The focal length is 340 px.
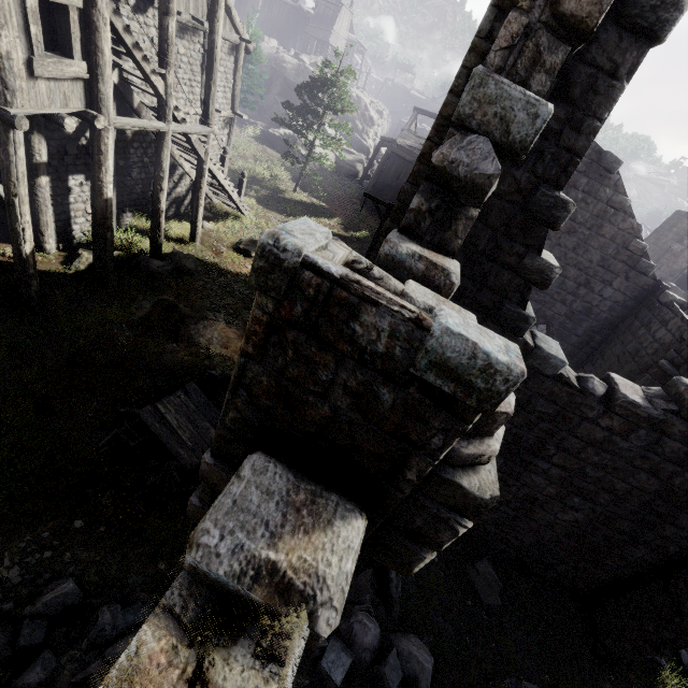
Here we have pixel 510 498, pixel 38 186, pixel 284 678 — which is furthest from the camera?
pixel 38 186

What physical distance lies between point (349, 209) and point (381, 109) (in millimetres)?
27555

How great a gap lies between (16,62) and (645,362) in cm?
1920

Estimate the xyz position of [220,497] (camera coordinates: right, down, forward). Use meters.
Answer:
(-0.62, 0.77, 1.73)

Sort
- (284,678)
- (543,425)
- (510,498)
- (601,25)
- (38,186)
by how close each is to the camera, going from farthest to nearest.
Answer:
(38,186), (510,498), (543,425), (601,25), (284,678)

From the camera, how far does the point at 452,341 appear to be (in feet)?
5.05

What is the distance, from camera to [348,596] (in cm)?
777

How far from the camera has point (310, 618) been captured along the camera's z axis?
1.50 meters

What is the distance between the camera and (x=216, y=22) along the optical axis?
11.1 meters

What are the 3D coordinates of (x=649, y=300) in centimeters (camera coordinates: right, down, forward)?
(1207, -172, 1358)

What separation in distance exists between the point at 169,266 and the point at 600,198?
16.5m

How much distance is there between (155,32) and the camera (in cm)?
1171

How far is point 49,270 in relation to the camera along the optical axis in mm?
11109

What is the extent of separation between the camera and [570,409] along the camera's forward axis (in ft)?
23.4

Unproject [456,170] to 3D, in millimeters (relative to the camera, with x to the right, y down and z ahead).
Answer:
(971, -1500, 2973)

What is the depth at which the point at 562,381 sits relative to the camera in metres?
6.90

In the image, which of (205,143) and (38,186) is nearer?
(38,186)

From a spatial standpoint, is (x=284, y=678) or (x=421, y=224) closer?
(x=284, y=678)

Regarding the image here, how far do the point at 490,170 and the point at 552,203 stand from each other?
137 inches

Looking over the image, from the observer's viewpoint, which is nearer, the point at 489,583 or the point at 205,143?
the point at 489,583

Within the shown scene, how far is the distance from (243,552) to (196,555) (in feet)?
0.66

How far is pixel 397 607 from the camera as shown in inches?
314

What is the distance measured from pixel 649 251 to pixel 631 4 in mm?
32602
